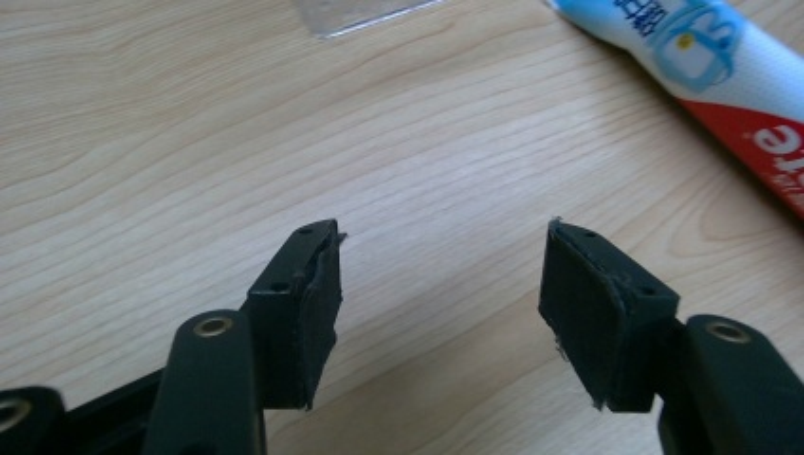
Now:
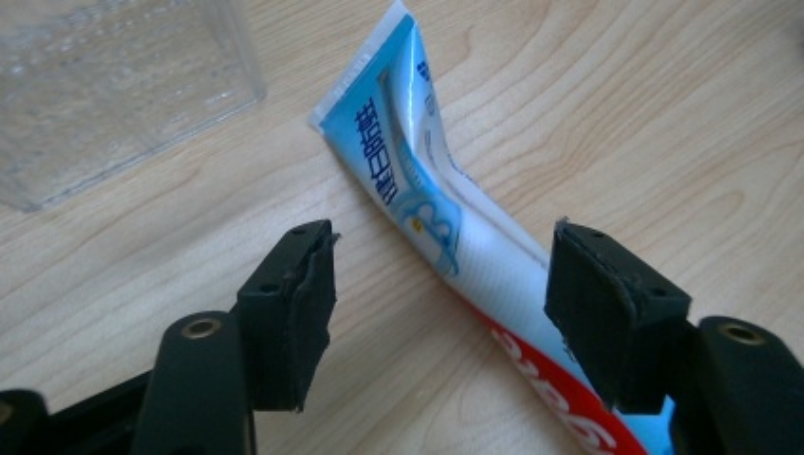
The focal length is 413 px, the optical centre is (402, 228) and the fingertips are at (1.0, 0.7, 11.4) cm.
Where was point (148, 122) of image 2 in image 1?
out of view
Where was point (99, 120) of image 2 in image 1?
out of view
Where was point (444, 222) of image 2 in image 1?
[726, 24]
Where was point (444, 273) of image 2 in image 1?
[703, 89]
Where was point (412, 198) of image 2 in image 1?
[687, 12]
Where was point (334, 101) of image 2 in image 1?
out of view
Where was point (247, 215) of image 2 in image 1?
[494, 59]
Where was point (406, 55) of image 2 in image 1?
out of view
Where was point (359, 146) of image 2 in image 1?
[607, 2]
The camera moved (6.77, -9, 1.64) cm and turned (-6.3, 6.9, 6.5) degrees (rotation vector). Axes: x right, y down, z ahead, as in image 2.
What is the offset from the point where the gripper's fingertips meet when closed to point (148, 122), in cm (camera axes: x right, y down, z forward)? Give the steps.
In image 1: out of view, so can't triangulate
Estimated depth ≈ 15.2 cm
Right of the camera = (x - centre x) · depth / focal length = (148 - 402) · 15.2 / 413 = -9.3 cm
Down from the camera = (y - centre y) · depth / focal length = (122 - 228) · 15.2 / 413 = -3.9 cm
From the fingertips = (right, down, depth) - fingertips = (-9.3, -3.9, 15.2) - (1.0, 0.7, 11.4) = (-10.3, -4.6, 3.8) cm
Would closing now pinch that exact spot? no
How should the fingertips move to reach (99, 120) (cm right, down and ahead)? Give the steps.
In image 1: out of view, so can't triangulate
Estimated depth ≈ 14.5 cm
Right of the camera ≈ -10.8 cm
Down from the camera ≈ -3.8 cm
From the fingertips = (right, down, depth) - fingertips = (-10.8, -3.8, 14.5) - (1.0, 0.7, 11.4) = (-11.8, -4.5, 3.1) cm
Would closing now pinch that exact spot? no
